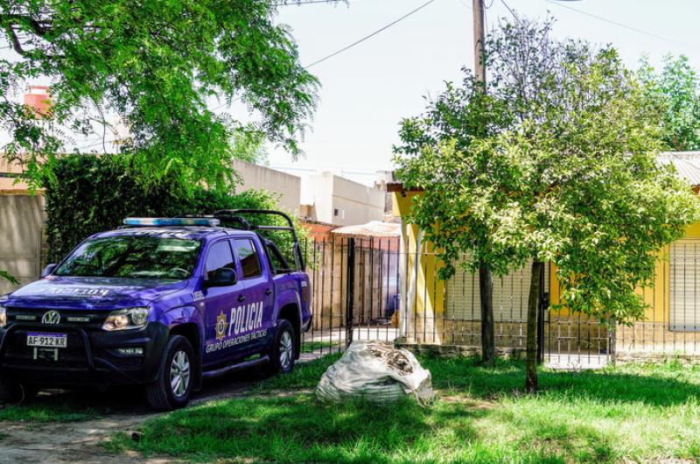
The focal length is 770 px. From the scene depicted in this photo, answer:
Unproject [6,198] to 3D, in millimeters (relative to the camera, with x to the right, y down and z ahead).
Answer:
(-6049, -593, 13648)

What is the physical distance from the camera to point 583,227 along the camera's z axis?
25.1 ft

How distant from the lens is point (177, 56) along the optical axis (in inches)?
368

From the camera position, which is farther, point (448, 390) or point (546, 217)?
point (448, 390)

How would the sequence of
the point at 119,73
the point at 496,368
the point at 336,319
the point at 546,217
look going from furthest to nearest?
1. the point at 336,319
2. the point at 496,368
3. the point at 119,73
4. the point at 546,217

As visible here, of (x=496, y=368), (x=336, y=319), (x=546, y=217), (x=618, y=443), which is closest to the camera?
(x=618, y=443)

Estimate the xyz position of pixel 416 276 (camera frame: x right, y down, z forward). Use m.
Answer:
(1.26, 0.84, 14.74)

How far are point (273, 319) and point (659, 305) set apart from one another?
24.9 ft

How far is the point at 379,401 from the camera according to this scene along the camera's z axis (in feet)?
25.1

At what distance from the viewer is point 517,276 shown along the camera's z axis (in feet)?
48.3

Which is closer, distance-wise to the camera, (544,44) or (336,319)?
(544,44)

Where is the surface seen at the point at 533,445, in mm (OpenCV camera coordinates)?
(1534, 1783, 6484)

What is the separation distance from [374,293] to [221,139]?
42.9ft

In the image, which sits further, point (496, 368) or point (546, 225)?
point (496, 368)

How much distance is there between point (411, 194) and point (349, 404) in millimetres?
7603

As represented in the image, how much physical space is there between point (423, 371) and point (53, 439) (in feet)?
12.1

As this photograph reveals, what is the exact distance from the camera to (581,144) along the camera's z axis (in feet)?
26.6

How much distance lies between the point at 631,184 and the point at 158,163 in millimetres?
5861

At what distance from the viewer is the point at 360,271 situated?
21.5 m

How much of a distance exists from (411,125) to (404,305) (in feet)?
19.4

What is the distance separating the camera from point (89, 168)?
1223 centimetres

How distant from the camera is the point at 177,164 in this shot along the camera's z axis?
31.9 ft

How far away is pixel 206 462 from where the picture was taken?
6027 mm
